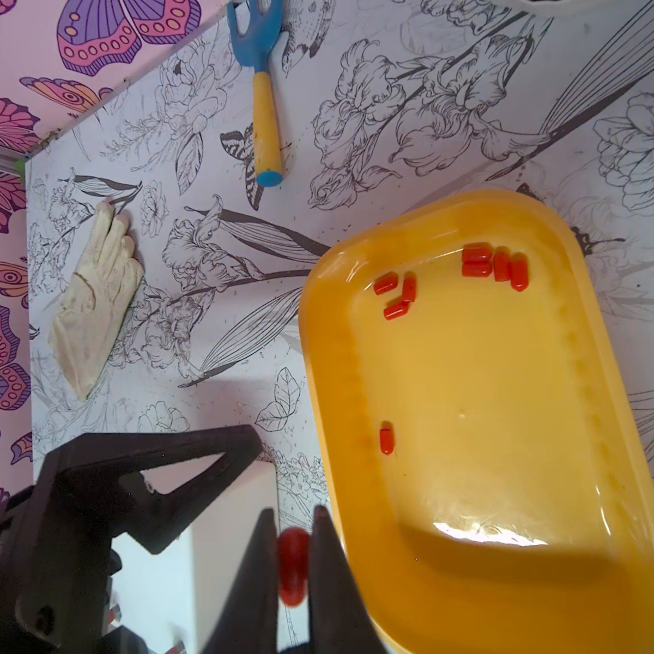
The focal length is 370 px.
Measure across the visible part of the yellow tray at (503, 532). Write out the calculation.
Real size ≈ 16.8 cm
Edges: (331, 497), (629, 408)
Apparent size = √((629 - 331)² + (497 - 408)²) = 311 px
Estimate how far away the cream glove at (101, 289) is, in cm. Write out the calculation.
Real size ≈ 24.4 cm
Edges: (67, 380), (126, 224)
Apparent size = √((126 - 67)² + (380 - 224)²) = 167 px
Distance from the camera = focal length × real size / apparent size = 370 × 24.4 / 167 = 54.1 cm
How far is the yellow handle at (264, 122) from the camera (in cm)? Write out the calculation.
Real size ≈ 10.5 cm
Edges: (261, 72), (270, 186)
Apparent size = √((270 - 261)² + (186 - 72)²) = 114 px
Distance from the camera = focal length × real size / apparent size = 370 × 10.5 / 114 = 34.1 cm
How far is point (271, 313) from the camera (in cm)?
36.1
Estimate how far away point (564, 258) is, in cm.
18.4
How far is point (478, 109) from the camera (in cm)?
26.2
